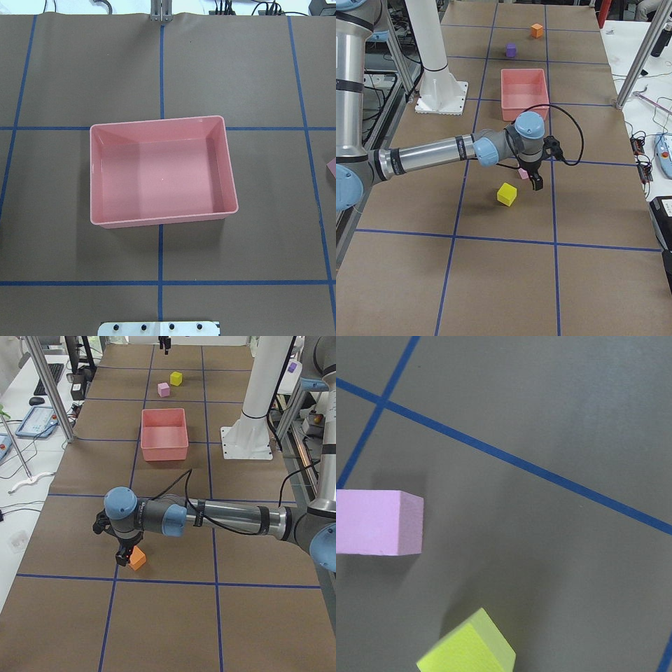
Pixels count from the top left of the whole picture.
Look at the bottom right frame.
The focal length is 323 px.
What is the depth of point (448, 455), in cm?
36.9
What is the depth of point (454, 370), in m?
0.38
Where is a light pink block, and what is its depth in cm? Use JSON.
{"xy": [374, 522], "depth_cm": 30.2}
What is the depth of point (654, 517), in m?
0.35
